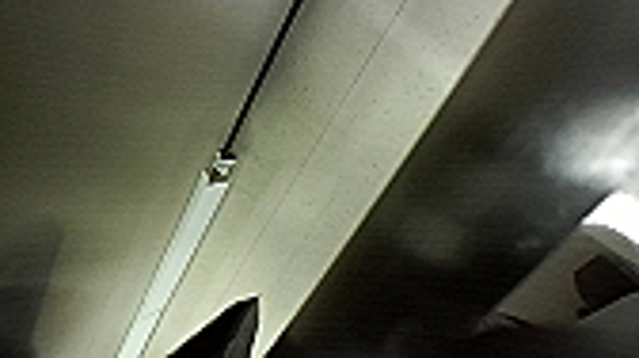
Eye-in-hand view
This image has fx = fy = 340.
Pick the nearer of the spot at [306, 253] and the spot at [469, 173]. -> The spot at [469, 173].
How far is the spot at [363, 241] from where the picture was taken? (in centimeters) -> 14 cm.
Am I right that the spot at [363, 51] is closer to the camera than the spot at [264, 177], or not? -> Yes.
